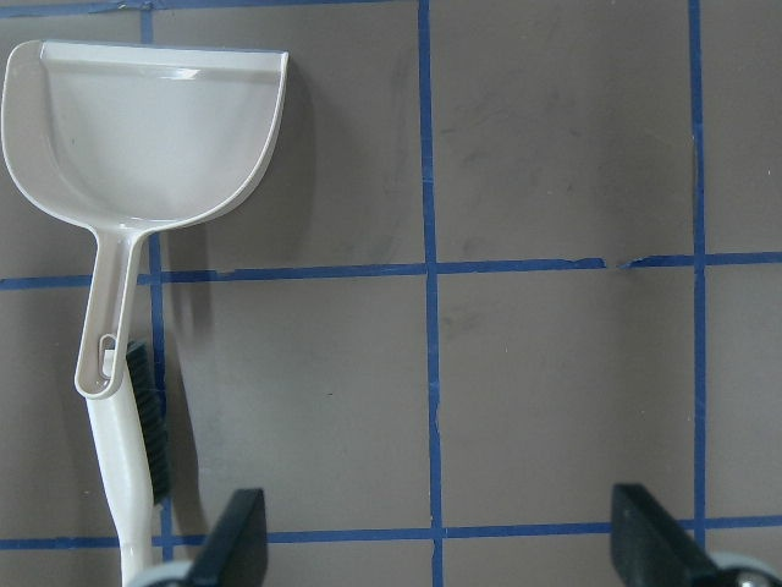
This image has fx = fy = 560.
Is the gripper going to be short of the white brush handle at (115, 422) even after moving 100 mm in the direction it points?
Answer:
yes
You're trying to reach the white brush handle at (115, 422). Move left or right?
Answer:
left
